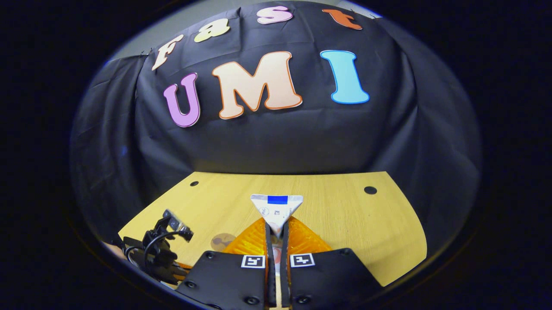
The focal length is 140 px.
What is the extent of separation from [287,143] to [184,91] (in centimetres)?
60.1

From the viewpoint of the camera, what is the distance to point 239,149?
0.636 m

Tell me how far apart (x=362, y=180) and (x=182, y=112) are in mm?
914

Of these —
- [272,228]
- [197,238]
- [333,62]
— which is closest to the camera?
[272,228]

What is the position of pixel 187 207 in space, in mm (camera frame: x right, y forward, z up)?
(-368, 456, -228)

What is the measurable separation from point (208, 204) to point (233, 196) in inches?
4.44

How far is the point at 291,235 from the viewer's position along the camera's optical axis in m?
0.095

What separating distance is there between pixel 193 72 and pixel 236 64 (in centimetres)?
24.0

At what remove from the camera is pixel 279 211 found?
114 mm

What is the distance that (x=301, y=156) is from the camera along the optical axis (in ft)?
1.940

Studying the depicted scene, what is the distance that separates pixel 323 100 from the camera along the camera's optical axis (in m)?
0.470

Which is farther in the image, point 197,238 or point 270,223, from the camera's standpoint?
point 197,238

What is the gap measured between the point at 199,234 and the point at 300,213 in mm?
338

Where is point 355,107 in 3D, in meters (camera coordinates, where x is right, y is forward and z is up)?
(0.312, 0.451, 0.230)

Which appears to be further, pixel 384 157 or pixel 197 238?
pixel 384 157

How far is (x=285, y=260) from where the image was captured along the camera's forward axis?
0.063 metres

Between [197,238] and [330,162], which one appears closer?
[197,238]

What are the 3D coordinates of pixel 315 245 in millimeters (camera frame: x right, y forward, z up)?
(28, 78, -71)

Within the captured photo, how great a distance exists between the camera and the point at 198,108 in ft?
1.804

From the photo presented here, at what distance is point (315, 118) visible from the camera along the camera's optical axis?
507 mm

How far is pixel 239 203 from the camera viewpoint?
472 mm

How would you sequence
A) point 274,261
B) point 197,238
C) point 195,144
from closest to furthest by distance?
point 274,261, point 197,238, point 195,144

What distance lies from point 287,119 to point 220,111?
0.305 meters
